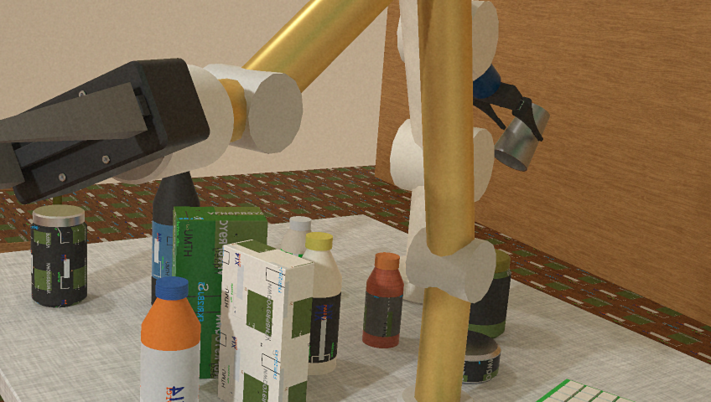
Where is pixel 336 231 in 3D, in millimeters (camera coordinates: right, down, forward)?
(-33, 54, 1560)

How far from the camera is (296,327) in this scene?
842 mm

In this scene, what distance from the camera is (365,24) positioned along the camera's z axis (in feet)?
2.218

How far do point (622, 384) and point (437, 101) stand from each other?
1.528 ft

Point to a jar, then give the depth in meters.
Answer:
(59, 255), 1.101 meters

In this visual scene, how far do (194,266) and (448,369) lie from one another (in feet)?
0.934

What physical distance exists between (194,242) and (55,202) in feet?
6.602

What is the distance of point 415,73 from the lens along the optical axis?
1.143m

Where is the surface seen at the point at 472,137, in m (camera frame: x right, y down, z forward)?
(0.103, -0.056, 0.777)

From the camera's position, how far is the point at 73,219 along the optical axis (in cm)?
110.3

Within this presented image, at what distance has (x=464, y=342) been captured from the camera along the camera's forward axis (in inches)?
33.23

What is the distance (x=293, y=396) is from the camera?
0.860m

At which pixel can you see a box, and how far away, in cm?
(264, 324), 84.6 cm

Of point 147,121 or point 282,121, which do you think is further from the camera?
point 282,121

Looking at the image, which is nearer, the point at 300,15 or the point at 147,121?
the point at 147,121

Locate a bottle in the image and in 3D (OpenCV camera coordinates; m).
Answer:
[383, 302], at (0.034, 0.122, 1.056)

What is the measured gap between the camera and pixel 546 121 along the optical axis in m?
1.486

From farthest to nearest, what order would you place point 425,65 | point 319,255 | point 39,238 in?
point 39,238
point 319,255
point 425,65

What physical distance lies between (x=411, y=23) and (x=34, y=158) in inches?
27.09

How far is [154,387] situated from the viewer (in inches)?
32.45
